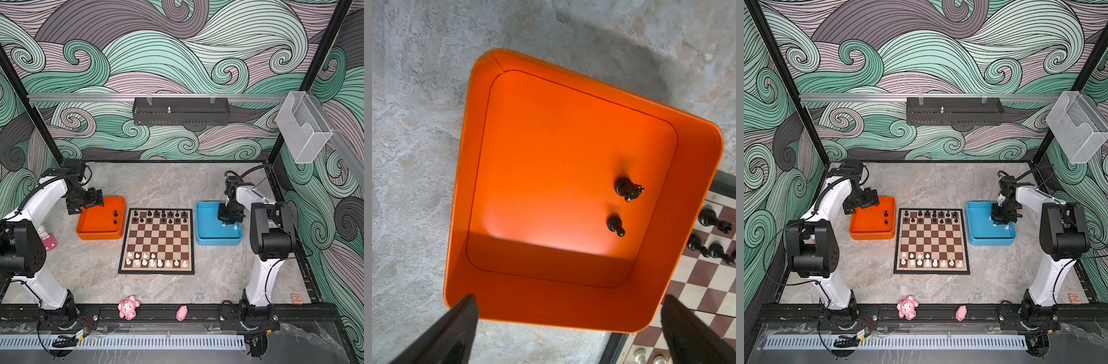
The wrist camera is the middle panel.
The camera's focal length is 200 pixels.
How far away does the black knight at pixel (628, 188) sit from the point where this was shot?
The depth is 186 mm.
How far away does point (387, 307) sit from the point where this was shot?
The depth is 224 mm.
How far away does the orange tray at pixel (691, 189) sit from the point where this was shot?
The depth is 167 mm.
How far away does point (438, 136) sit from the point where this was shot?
The depth is 188 mm.
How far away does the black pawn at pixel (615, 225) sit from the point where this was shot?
The depth is 207 mm.
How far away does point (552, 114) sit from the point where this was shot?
The depth is 185 mm.
